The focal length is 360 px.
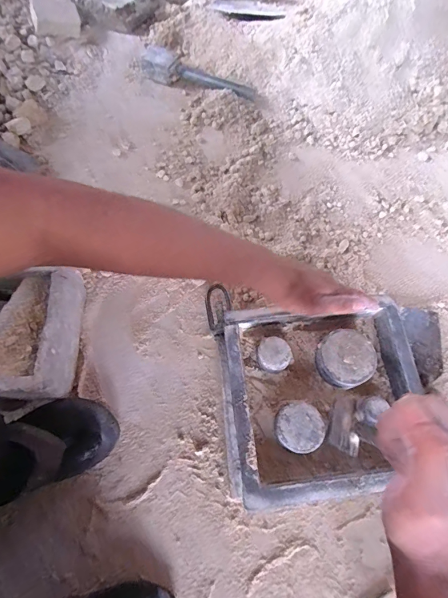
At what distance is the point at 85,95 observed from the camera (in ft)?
2.585

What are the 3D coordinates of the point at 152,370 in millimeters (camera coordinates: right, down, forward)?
(-115, 115, 586)

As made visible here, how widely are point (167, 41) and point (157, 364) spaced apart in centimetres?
72.4

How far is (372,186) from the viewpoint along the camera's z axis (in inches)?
28.16

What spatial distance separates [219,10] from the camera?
31.01 inches

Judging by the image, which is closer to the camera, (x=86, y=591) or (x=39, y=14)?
(x=86, y=591)

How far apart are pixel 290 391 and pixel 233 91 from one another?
0.608 m

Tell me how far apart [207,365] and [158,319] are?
114mm

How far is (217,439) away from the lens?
55.0 centimetres

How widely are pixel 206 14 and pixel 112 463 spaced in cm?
91.4

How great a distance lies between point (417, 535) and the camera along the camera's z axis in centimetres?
19.7

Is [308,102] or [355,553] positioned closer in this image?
[355,553]

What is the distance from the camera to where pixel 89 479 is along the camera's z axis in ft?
1.718

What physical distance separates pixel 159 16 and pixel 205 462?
95.7 cm

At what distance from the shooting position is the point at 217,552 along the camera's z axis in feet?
1.657

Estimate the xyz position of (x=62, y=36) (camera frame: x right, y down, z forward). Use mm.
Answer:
(-355, -573, 793)

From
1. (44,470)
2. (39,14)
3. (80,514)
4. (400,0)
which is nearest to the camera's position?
(44,470)

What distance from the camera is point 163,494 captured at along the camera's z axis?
52.5 centimetres

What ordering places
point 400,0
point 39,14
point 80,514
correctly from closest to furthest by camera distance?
point 80,514 < point 400,0 < point 39,14

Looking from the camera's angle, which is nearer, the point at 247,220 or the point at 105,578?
the point at 105,578

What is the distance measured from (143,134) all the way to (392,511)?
29.45 inches

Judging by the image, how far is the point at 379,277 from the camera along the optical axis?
2.135 feet

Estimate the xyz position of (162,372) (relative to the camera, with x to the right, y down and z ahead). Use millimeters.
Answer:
(-99, 119, 585)
